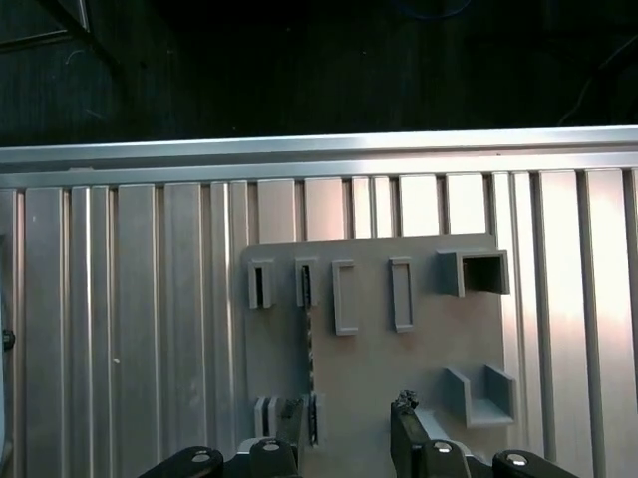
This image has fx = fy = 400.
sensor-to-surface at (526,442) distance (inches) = 13
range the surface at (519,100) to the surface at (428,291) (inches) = 41
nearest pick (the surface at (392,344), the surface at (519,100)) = surface at (392,344)
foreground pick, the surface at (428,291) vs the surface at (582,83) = surface at (428,291)
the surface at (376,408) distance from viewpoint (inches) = 13
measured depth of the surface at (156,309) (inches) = 13
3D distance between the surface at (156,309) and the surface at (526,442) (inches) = 13
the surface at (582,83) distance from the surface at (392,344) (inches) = 47
